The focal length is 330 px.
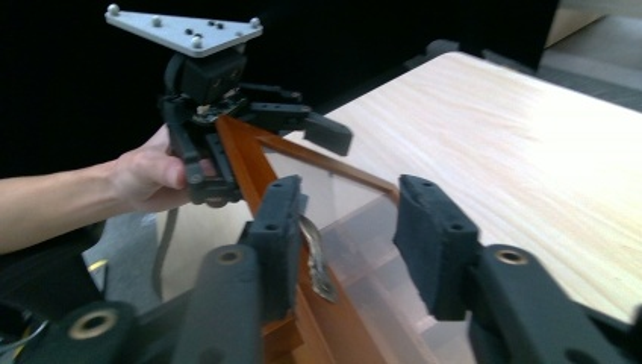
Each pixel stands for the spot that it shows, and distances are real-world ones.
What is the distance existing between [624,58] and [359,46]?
135.2cm

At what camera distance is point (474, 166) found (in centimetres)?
40.7

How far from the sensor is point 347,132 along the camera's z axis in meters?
0.262

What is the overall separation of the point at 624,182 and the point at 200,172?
1.337ft

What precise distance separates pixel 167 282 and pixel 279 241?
1.311ft

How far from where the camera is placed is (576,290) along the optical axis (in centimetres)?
27.8

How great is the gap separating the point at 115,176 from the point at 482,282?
295 millimetres

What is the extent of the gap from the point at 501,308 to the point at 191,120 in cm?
22.4

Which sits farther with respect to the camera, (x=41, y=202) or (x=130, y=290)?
(x=130, y=290)

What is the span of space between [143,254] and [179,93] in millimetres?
1510

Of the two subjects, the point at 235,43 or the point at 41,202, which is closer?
the point at 235,43

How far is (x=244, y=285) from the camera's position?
63 millimetres

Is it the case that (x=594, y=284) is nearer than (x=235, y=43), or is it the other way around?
(x=235, y=43)

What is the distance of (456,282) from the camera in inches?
3.04

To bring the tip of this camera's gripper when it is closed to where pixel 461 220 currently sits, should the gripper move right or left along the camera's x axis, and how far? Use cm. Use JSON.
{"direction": "right", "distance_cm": 2.4}

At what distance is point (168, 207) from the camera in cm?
29.7

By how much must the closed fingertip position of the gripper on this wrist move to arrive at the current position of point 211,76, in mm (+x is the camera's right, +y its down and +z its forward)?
(-81, -76, 106)

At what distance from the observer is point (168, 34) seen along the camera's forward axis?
0.705ft

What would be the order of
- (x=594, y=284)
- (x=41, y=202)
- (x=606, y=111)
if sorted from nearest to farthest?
(x=594, y=284) → (x=41, y=202) → (x=606, y=111)

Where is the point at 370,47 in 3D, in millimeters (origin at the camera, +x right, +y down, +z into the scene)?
(158, -425, 1044)

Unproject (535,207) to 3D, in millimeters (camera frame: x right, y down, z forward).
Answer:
(226, 27, 344)

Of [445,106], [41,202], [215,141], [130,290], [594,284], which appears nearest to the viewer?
[215,141]

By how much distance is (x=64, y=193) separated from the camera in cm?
31.5

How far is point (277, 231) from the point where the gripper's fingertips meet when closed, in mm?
42

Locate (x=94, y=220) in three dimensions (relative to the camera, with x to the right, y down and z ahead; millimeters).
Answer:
(-230, 40, 333)

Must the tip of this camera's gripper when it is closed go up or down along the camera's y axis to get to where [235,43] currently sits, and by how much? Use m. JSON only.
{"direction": "up", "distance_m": 0.104}

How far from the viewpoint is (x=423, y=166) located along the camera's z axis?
16.99 inches
